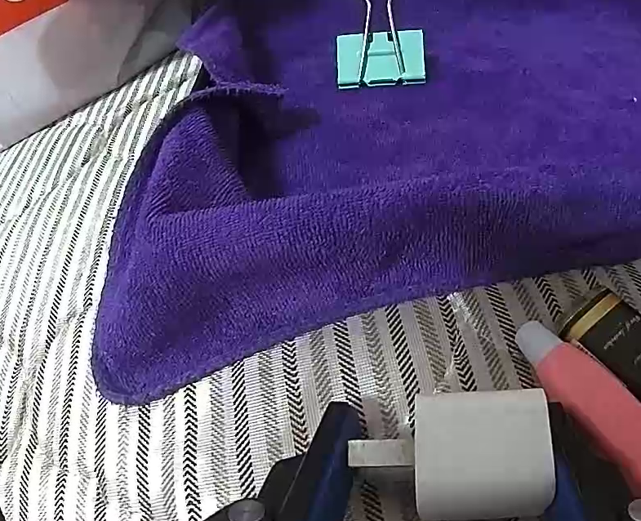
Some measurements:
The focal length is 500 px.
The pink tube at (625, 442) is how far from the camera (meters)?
About 0.095 m

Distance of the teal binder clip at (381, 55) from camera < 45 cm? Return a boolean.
True

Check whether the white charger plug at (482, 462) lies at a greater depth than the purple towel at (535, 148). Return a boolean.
False

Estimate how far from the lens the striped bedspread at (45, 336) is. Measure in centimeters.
About 16.9 cm

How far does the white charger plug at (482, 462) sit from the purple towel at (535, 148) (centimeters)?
About 13.5 cm

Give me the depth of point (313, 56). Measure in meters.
About 0.253 m

